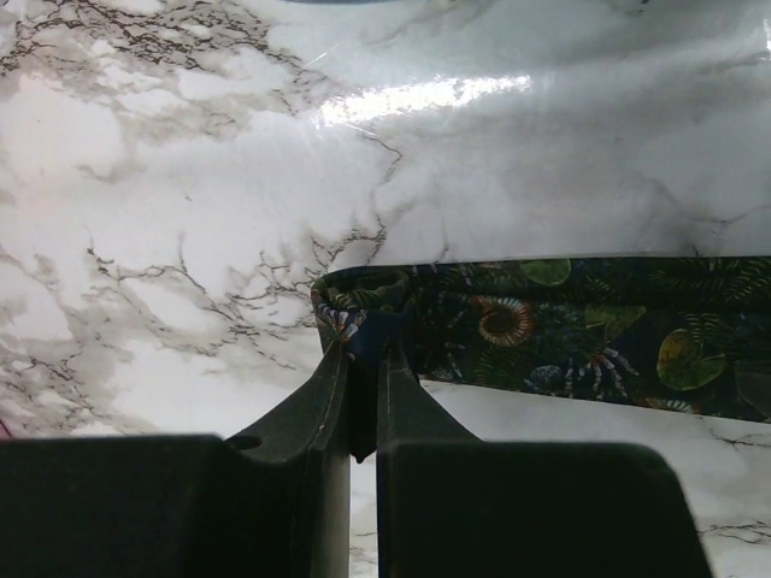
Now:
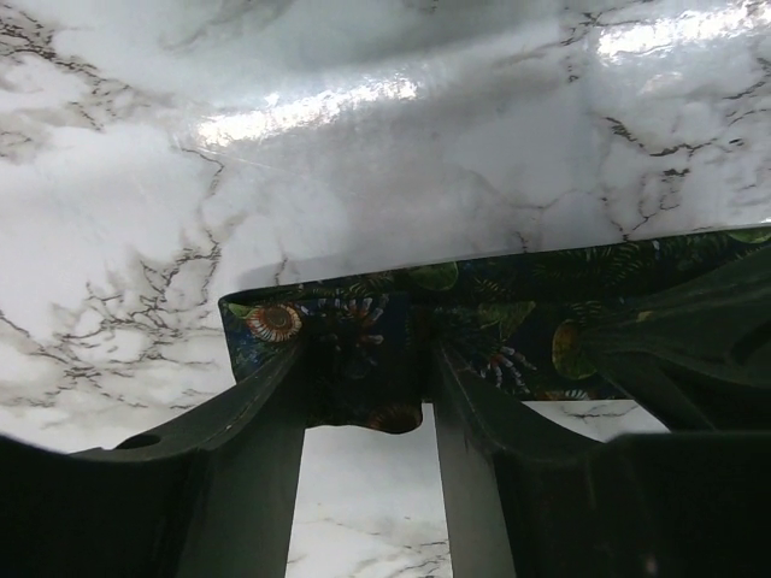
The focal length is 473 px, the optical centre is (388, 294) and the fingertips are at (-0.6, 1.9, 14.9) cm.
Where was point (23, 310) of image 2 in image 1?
[203, 269]
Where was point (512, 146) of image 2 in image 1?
[703, 156]
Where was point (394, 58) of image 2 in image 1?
[589, 61]
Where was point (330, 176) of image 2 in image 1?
[504, 173]
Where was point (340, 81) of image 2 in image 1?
[529, 81]
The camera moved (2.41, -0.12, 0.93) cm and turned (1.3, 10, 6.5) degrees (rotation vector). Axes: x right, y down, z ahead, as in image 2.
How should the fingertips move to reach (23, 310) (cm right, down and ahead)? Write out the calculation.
In image 1: (203, 269)
Lens distortion: small
Corrected for the turn = (203, 269) rotated by (-1.3, -10, -6.5) degrees = (99, 306)
Parallax in x = 99 - 23 = 76 px
Pixels from centre = 99 - 388 = -289 px
Depth = (focal length × move right - pixels from centre × move ahead) / parallax = (473 × 2.41 - (-289) × 0.93) / 76 = (1139.93 - (-268.77)) / 76 = 1408.7 / 76 = 18.5 cm
Right of the camera ≈ -14.5 cm
Down from the camera ≈ 0.6 cm
Offset = (right, down, depth) - fingertips = (-14.5, 0.6, 18.5) - (-0.6, 1.9, 14.9) = (-13.9, -1.3, 3.6) cm
Between the fingers? no
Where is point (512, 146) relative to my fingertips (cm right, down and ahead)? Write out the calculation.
In image 1: (703, 156)
Lens distortion: small
Corrected for the turn = (703, 156) rotated by (-1.3, -10, -6.5) degrees = (579, 152)
Parallax in x = 579 - 512 = 67 px
Pixels from centre = 579 - 388 = 191 px
Depth = (focal length × move right - pixels from centre × move ahead) / parallax = (473 × 2.41 - 191 × 0.93) / 67 = (1139.93 - 177.63) / 67 = 962.3 / 67 = 14.4 cm
Right of the camera = (x - centre x) × depth / focal length = (512 - 388) × 14.4 / 473 = 3.8 cm
Down from the camera = (y - centre y) × depth / focal length = (146 - 294) × 14.4 / 473 = -4.5 cm
Offset = (right, down, depth) - fingertips = (3.8, -4.5, 14.4) - (-0.6, 1.9, 14.9) = (4.4, -6.4, -0.5) cm
Between the fingers? no
